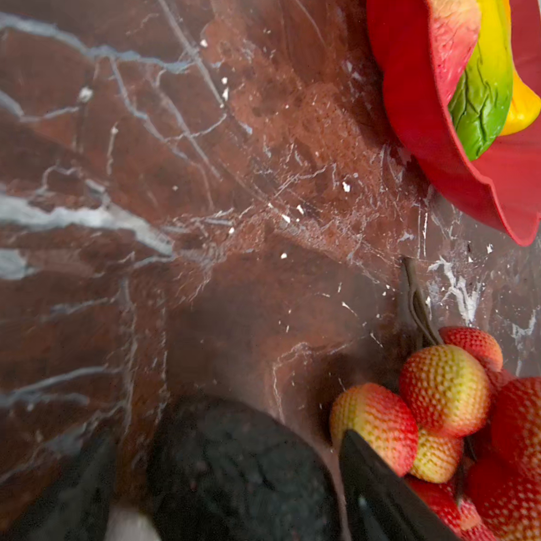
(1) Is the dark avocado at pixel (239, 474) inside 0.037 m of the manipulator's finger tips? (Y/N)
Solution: Y
